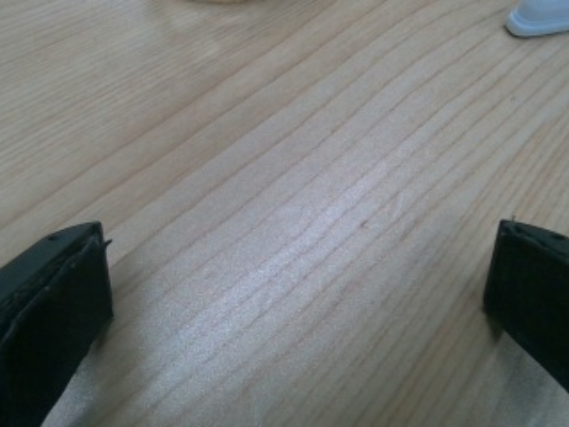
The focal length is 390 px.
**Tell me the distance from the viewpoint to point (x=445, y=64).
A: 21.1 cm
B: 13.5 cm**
B

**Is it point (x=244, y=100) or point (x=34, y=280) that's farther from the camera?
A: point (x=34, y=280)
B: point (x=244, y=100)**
B

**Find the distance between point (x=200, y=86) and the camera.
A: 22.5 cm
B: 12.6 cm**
B

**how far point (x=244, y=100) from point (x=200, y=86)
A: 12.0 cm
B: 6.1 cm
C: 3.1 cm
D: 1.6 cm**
D

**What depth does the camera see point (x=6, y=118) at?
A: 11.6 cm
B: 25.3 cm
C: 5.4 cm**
A

